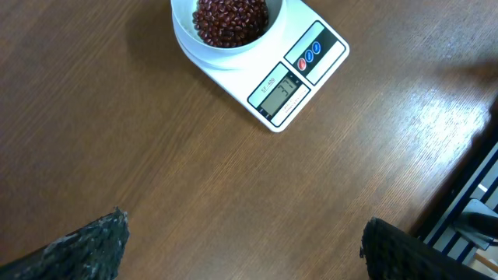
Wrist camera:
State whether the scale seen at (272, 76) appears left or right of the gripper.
right
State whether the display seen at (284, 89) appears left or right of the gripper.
right
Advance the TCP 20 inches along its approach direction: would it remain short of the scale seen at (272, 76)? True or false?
false
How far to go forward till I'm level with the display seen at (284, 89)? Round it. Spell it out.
ten inches
